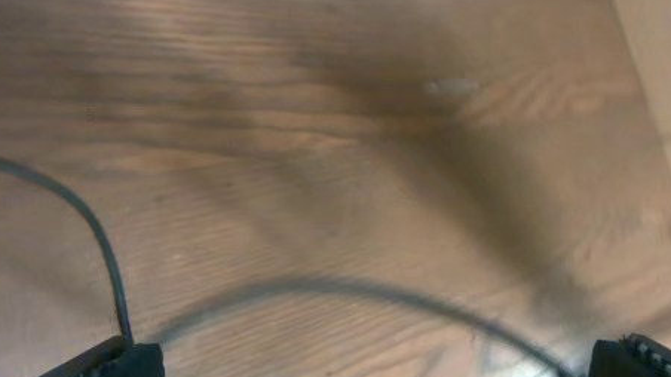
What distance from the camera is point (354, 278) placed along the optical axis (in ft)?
1.191

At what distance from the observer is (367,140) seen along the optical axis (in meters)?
0.400

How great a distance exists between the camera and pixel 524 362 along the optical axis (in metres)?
0.450

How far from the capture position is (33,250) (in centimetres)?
25.8

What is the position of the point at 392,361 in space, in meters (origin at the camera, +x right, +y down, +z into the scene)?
(0.044, 0.132, 0.366)

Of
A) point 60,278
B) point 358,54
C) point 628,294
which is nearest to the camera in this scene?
point 60,278

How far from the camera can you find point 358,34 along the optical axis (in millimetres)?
421

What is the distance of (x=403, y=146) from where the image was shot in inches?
16.57

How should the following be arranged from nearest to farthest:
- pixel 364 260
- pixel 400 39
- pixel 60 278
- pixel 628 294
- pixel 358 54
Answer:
pixel 60 278 → pixel 364 260 → pixel 358 54 → pixel 400 39 → pixel 628 294

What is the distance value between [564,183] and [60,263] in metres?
0.518

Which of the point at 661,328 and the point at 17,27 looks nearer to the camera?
the point at 17,27

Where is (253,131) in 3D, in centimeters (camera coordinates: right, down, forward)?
(-5.7, -4.0, 34.2)

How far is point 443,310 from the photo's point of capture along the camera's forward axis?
40.6 cm

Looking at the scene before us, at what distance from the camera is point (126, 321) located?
274mm

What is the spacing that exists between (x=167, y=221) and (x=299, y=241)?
90 mm

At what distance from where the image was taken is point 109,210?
282 millimetres

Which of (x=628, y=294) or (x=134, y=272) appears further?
(x=628, y=294)

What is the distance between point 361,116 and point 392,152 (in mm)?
41

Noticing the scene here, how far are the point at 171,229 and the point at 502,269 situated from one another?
1.026 feet

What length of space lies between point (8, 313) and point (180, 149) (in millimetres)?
124

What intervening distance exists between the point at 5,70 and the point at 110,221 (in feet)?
0.317

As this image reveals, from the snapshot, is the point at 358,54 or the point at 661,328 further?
the point at 661,328

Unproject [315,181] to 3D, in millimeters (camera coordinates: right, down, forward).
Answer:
(-14, -5, 363)
